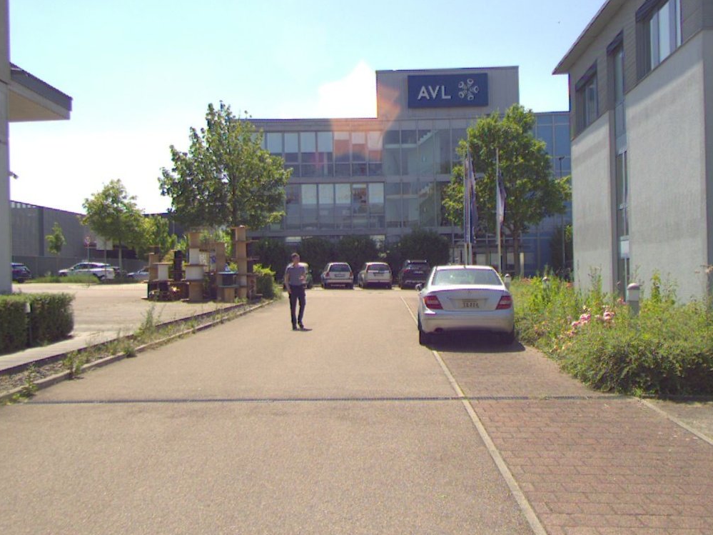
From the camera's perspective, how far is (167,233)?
7180cm

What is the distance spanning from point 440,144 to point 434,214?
192 inches

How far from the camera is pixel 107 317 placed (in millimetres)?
18247

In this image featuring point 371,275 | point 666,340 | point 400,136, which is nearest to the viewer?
point 666,340

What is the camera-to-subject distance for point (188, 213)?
40.0 m

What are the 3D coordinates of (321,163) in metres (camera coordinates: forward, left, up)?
(51.04, 2.55, 7.17)

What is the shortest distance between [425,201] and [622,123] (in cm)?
2956

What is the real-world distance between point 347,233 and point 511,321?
38.3 m

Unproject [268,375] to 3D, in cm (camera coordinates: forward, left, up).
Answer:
(957, 120, -141)

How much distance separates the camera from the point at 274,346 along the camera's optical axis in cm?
1293

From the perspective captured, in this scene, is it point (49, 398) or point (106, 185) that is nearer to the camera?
point (49, 398)

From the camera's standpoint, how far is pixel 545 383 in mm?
8632

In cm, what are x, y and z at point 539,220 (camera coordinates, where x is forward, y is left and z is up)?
(4422, -1127, 279)

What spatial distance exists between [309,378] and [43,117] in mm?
10876

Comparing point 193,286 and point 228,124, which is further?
point 228,124

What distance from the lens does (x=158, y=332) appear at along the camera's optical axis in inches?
570

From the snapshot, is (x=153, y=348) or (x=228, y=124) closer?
(x=153, y=348)

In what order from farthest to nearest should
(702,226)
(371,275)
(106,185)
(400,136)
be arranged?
(400,136) > (106,185) > (371,275) > (702,226)

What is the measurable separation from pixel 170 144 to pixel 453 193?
17.2 metres

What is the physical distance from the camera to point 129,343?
12.2 meters

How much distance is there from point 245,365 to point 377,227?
131 feet

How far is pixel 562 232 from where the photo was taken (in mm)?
46632

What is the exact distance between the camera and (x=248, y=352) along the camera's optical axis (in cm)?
1217
